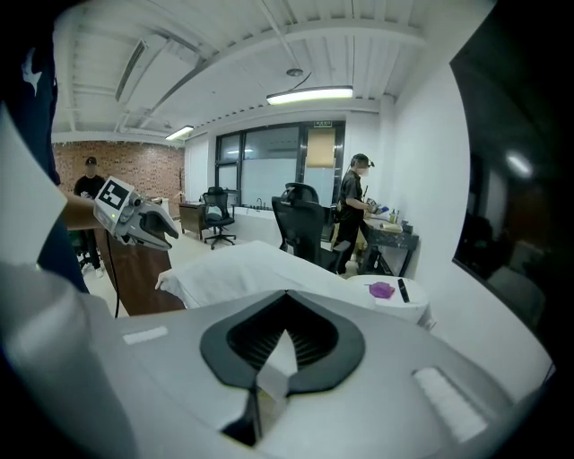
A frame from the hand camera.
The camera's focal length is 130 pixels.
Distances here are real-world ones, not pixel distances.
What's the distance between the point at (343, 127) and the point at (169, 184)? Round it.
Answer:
17 feet
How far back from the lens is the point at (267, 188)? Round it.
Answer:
11 feet
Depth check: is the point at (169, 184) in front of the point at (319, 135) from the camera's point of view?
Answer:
No
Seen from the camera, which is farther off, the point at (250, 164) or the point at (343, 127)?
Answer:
The point at (250, 164)
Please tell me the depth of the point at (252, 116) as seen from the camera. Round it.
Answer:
8 feet
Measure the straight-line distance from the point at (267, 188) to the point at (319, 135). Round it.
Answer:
6 feet
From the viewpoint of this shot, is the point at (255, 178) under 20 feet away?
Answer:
Yes
